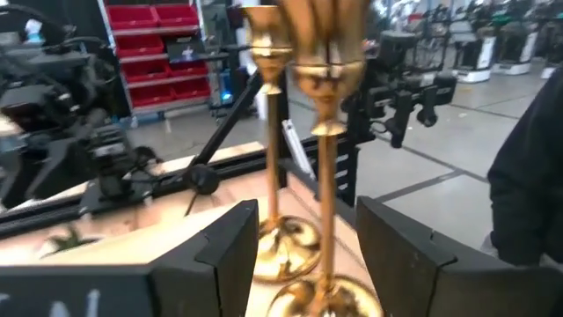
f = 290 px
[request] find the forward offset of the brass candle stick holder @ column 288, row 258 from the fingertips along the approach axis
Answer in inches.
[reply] 2.4 in.
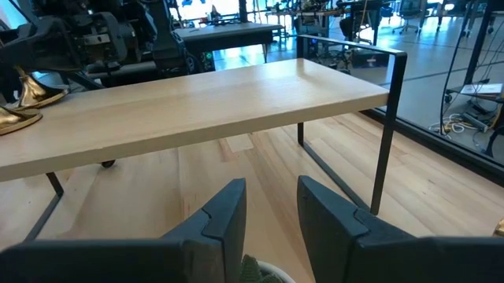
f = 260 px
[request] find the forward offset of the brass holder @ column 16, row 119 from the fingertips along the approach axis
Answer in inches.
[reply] 5.1 in.
